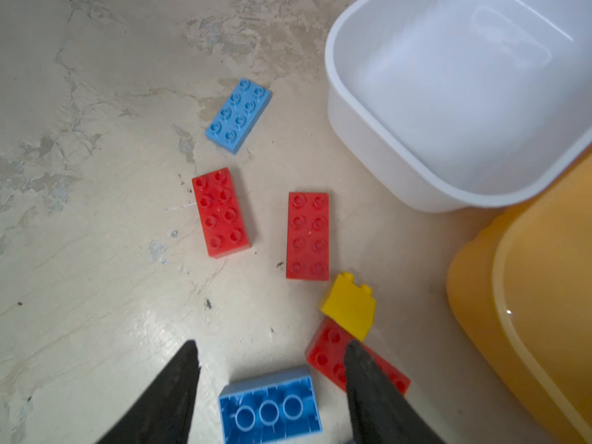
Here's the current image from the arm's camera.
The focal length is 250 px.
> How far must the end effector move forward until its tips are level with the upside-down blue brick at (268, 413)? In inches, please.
1.3 in.
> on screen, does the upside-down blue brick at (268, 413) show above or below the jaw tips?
Below.
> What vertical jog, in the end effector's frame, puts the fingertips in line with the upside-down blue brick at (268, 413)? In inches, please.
3.7 in down.
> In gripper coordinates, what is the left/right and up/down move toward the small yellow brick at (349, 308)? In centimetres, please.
5.3 cm to the right / 3.6 cm down.
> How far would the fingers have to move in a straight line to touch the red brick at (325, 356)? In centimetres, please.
9.3 cm.
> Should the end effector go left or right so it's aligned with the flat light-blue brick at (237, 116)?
Left.
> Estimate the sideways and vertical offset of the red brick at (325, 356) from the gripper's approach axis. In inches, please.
1.5 in to the right / 2.7 in down.
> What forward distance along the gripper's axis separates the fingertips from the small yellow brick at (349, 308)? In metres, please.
0.061 m.
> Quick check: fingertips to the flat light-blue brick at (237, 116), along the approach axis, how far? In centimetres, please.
17.6 cm.
